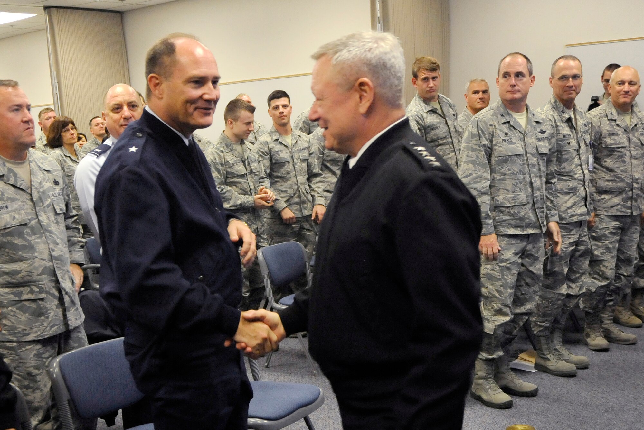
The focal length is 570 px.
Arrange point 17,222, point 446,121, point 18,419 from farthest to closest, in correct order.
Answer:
point 446,121
point 17,222
point 18,419

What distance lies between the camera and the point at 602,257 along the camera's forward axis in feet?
13.4

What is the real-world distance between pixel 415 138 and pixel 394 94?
0.37 ft

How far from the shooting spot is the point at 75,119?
8.38m

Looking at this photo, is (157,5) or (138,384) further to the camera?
(157,5)

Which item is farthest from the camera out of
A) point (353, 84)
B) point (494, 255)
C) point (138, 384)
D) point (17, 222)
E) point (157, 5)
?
point (157, 5)

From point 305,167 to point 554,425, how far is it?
8.95ft

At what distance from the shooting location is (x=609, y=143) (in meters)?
4.15

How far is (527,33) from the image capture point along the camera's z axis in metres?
6.37

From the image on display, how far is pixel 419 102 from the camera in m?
4.28

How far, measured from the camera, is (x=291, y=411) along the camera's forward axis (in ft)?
7.29

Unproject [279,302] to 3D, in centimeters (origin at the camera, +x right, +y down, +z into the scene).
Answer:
(-29, 59, 382)

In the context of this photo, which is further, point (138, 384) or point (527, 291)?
point (527, 291)

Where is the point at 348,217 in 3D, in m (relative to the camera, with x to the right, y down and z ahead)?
(0.06, 0.01, 1.20)

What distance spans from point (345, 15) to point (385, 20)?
0.97 m

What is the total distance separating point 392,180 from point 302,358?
3.07 meters

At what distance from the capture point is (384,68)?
4.04 feet

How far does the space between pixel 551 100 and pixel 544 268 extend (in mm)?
1092

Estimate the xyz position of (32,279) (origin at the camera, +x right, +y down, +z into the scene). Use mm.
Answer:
(-1231, 272, 2410)

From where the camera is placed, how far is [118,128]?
2.71 metres

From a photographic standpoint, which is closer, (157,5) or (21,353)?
(21,353)

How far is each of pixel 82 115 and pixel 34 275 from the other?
6.75 meters

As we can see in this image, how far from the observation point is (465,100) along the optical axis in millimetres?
6895
